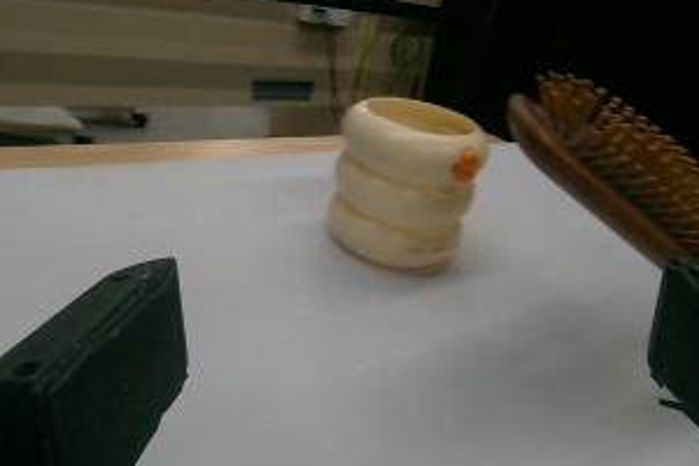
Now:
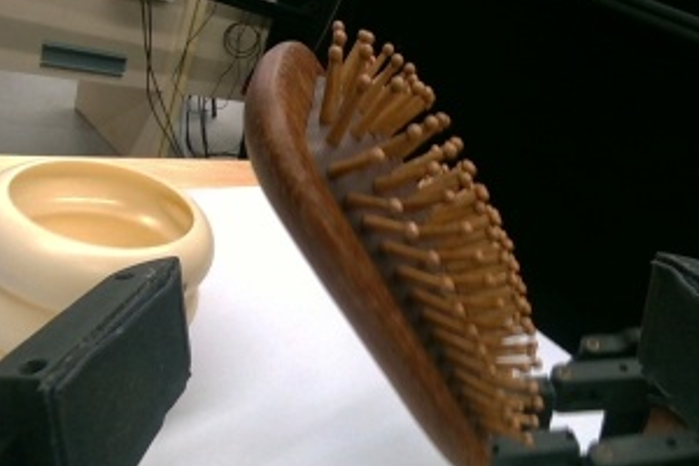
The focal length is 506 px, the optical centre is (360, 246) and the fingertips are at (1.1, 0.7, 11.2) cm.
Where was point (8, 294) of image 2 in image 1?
[371, 172]
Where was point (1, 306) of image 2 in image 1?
[365, 182]
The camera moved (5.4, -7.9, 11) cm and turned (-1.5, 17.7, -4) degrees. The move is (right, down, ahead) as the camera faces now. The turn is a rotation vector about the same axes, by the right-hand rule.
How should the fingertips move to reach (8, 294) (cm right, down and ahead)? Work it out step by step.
In image 1: (371, 172)
Lens distortion: small
Corrected for the turn = (371, 172) rotated by (1.5, -17.7, 4) degrees = (216, 150)
Disparity in x = 216 − 8 = 208 px
Pixels from centre = 216 − 360 = -144 px
Depth = (focal length × move right − pixels from centre × move ahead) / disparity = (506 × 5.4 − (-144) × 11) / 208 = (2732.4 − (-1584)) / 208 = 4316.4 / 208 = 20.8 cm
Right of the camera ≈ -14.7 cm
Down from the camera ≈ 2.0 cm
Offset = (right, down, depth) − fingertips = (-14.7, 2.0, 20.8) − (1.1, 0.7, 11.2) = (-15.8, 1.3, 9.6) cm
Between the fingers? no
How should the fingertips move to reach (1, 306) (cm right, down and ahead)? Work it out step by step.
In image 1: (365, 182)
Lens distortion: small
Corrected for the turn = (365, 182) rotated by (1.5, -17.7, 4) degrees = (209, 160)
Disparity in x = 209 − 1 = 208 px
Pixels from centre = 209 − 360 = -151 px
Depth = (focal length × move right − pixels from centre × move ahead) / disparity = (506 × 5.4 − (-151) × 11) / 208 = (2732.4 − (-1661)) / 208 = 4393.4 / 208 = 21.1 cm
Right of the camera = (x − centre x) × depth / focal length = (1 − 360) × 21.1 / 506 = -15.0 cm
Down from the camera = (y − centre y) × depth / focal length = (306 − 246) × 21.1 / 506 = 2.5 cm
Offset = (right, down, depth) − fingertips = (-15.0, 2.5, 21.1) − (1.1, 0.7, 11.2) = (-16.1, 1.8, 9.9) cm
Between the fingers? no
